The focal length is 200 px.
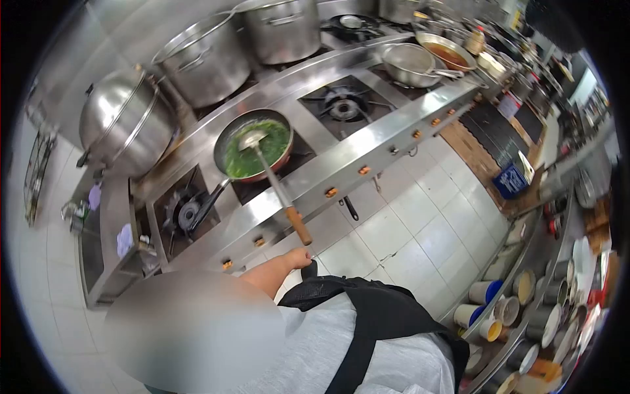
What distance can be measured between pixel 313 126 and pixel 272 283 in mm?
556

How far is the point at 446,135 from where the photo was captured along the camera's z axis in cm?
145.6

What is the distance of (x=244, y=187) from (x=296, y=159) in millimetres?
209

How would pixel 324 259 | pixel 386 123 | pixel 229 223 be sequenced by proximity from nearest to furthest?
1. pixel 229 223
2. pixel 386 123
3. pixel 324 259

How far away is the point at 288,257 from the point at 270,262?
86 mm

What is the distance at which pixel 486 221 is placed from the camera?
1236 mm

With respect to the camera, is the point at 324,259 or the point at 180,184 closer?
the point at 180,184

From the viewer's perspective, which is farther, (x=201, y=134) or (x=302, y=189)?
(x=201, y=134)

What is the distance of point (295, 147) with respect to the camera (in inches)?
26.68

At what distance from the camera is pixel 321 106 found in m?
0.76

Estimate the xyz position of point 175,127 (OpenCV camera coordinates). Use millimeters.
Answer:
(-618, -338, 675)

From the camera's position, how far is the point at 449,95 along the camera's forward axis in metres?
0.73

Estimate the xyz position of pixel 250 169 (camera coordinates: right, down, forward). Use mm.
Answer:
(-219, -116, 637)

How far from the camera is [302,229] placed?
0.41 m

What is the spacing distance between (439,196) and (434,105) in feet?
2.62

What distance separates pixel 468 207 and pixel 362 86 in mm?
1211

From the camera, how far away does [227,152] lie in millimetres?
662

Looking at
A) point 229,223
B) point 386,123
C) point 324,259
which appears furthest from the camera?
point 324,259

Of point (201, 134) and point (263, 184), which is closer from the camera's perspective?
point (263, 184)

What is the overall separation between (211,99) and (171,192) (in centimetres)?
43.4

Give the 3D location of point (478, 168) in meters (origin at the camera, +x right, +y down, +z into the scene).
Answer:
(1.408, -0.317, 1.330)

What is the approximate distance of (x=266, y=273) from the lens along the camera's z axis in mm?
402

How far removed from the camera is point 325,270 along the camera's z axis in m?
1.25
